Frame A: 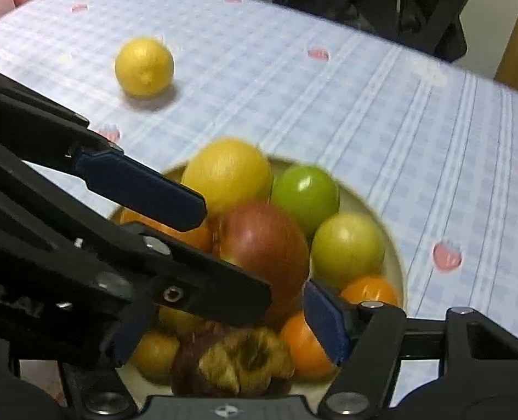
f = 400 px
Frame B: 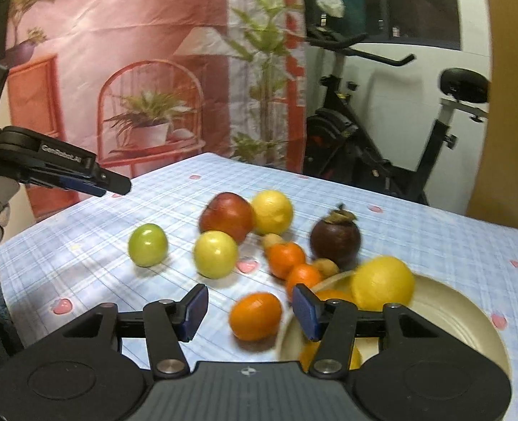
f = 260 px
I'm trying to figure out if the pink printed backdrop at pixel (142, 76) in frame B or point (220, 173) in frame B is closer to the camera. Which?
Of the pink printed backdrop at pixel (142, 76) in frame B and point (220, 173) in frame B, the camera is closer to point (220, 173) in frame B.
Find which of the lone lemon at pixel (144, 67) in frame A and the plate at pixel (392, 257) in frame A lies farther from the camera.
Between the plate at pixel (392, 257) in frame A and the lone lemon at pixel (144, 67) in frame A, the one that lies farther from the camera is the lone lemon.
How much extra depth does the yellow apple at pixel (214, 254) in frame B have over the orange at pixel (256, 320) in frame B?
Depth-wise, the yellow apple at pixel (214, 254) in frame B exceeds the orange at pixel (256, 320) in frame B by 6.0 cm.
